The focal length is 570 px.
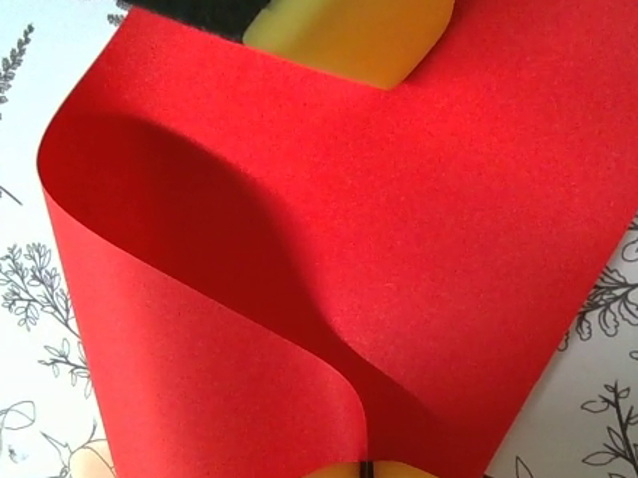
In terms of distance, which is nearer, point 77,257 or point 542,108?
point 542,108

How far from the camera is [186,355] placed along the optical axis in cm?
10.3

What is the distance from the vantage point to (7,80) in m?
0.128

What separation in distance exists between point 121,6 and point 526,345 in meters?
0.101

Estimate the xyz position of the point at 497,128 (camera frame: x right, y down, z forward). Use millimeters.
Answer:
(28, -17, 90)

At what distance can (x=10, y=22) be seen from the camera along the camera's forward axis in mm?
129

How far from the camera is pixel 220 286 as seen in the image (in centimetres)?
10.5

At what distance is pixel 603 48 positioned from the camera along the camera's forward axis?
84 mm

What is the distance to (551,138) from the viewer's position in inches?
3.41

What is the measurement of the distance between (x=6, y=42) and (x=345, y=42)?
0.093 metres

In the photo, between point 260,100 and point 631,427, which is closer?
point 631,427

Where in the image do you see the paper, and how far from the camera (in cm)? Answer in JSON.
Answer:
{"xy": [500, 247], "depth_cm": 8.9}

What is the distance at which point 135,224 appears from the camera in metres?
0.110

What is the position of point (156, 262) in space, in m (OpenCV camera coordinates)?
(-0.030, 0.004, 0.108)

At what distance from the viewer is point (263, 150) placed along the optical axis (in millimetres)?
103

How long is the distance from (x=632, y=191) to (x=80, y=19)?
110mm

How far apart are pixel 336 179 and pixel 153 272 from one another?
3.8cm
